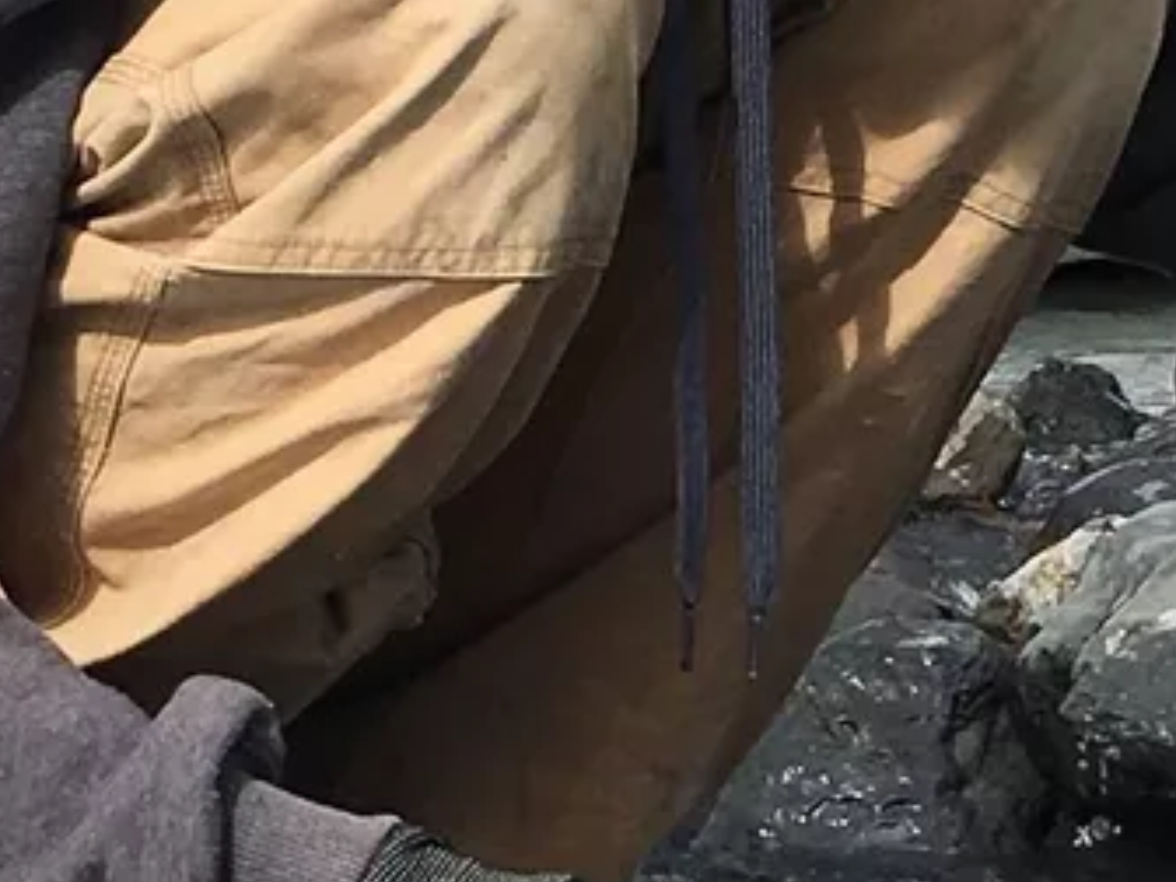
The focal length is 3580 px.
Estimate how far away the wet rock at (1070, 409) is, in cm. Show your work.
Endpoints: (1017, 415), (1147, 416)
Physical size ≈ 13.9 cm
Size in pixels = √((1147 − 1017)² + (416 − 415)²) = 130 px
Depth = focal length × physical size ÷ size in pixels = 3580 × 13.9 ÷ 130 = 382.8 cm
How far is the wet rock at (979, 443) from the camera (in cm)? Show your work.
Endpoints: (1003, 395), (947, 507)
Physical size ≈ 12.6 cm
Size in pixels = √((1003 − 947)² + (507 − 395)²) = 125 px
Depth = focal length × physical size ÷ size in pixels = 3580 × 12.6 ÷ 125 = 360.9 cm
